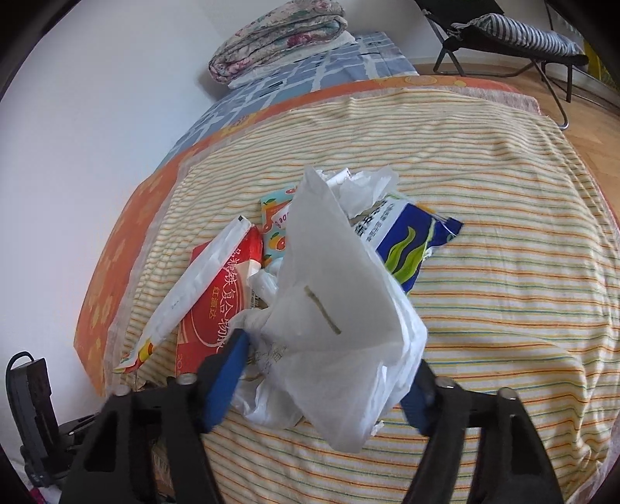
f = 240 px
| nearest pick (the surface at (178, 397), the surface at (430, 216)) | The surface at (178, 397) |
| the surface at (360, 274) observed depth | 6.2 centimetres |
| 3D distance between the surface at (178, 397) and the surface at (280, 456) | 10.1 centimetres |
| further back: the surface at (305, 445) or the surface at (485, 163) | The surface at (485, 163) |
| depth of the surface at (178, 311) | 17.1 centimetres |
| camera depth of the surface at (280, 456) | 11.9 centimetres |
